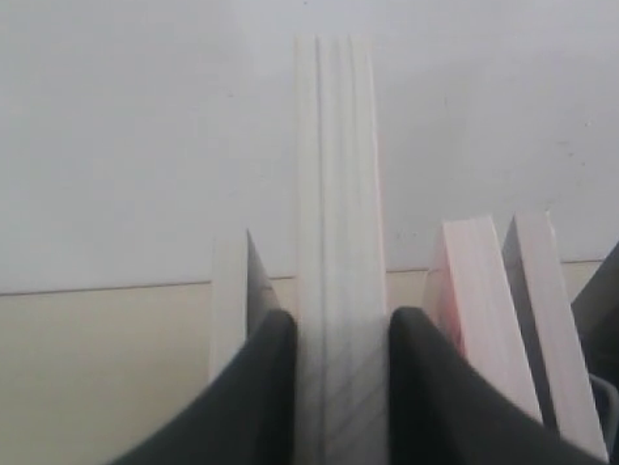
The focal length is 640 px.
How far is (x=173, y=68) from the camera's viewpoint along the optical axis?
0.278 meters

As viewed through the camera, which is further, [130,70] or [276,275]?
[276,275]

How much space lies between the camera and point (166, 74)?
0.280 m

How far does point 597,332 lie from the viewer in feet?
0.838

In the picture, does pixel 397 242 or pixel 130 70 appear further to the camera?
pixel 397 242

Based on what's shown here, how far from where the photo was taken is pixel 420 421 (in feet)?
0.254

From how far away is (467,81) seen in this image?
0.282m

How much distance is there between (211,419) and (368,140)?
0.064m

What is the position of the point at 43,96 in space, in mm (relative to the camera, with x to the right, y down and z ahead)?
(-118, -61, 293)

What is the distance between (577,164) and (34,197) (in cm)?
29.4

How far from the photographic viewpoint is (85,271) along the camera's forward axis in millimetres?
444

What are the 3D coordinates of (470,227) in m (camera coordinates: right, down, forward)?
(0.054, -0.002, 0.212)

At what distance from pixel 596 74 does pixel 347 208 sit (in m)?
0.210

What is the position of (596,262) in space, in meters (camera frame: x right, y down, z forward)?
(0.196, 0.021, 0.434)

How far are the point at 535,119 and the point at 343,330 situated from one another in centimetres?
23.3

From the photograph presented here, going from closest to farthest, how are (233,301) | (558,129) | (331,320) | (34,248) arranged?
(331,320) < (233,301) < (558,129) < (34,248)

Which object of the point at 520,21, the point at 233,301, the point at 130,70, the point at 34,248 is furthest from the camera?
the point at 34,248

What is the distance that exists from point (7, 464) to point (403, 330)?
388 millimetres

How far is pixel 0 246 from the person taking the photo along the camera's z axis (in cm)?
41.2

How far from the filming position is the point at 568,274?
43.3 centimetres

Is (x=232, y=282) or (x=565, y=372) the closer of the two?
(x=565, y=372)

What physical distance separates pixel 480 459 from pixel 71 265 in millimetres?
405

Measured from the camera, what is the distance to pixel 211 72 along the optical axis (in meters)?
0.279
